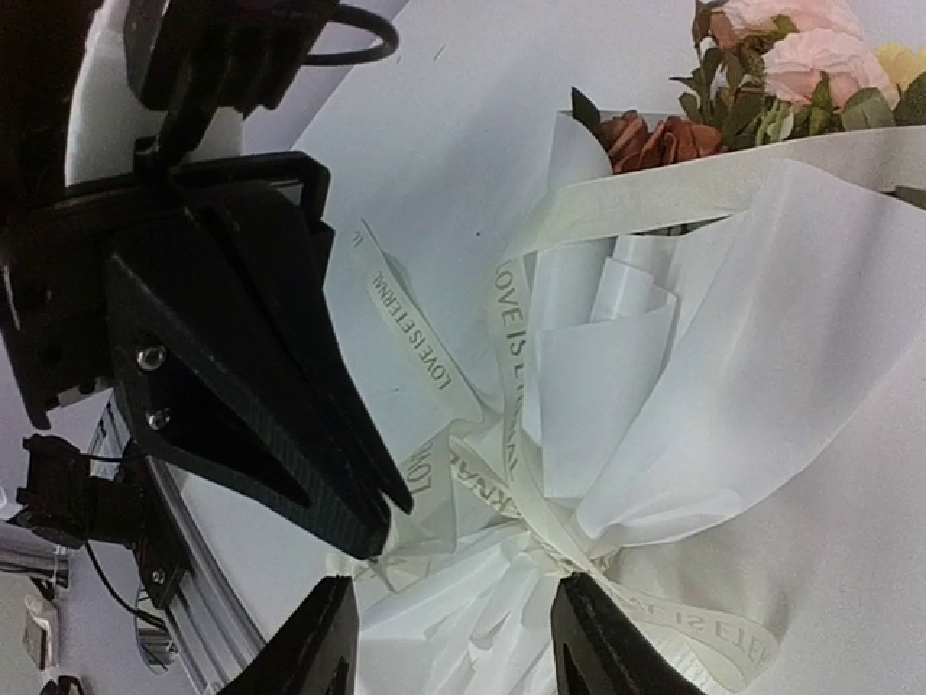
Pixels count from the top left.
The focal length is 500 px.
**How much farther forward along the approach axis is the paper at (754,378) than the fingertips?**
The paper at (754,378): 4.8 centimeters.

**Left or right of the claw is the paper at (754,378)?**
Pretty sure it's right.

